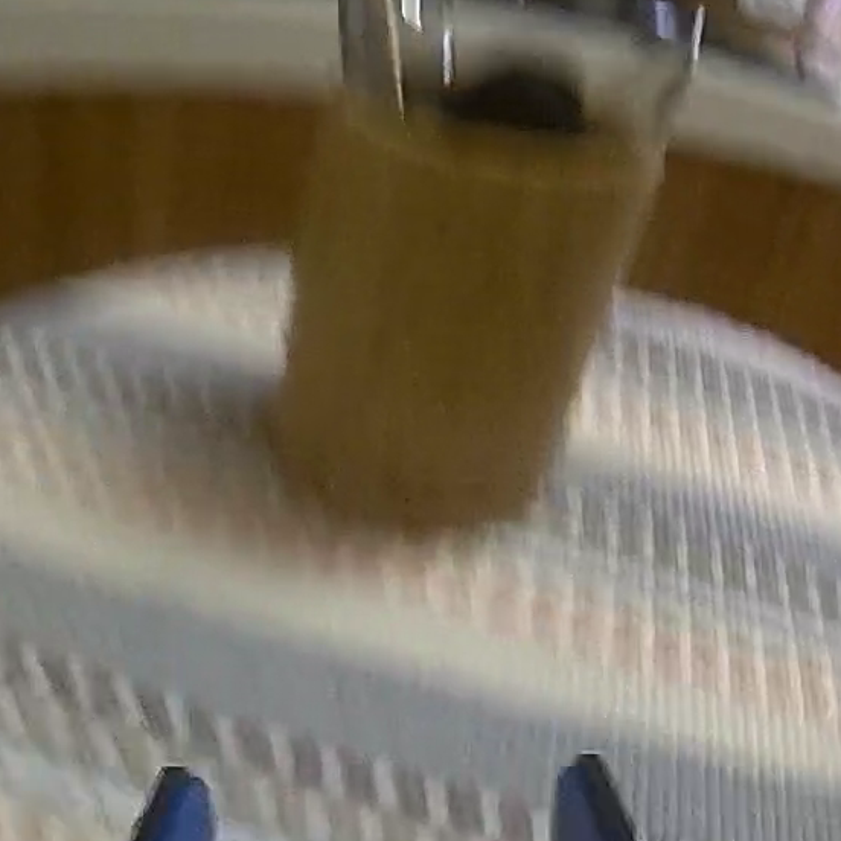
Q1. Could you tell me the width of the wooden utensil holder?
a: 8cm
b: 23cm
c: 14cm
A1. a: 8cm

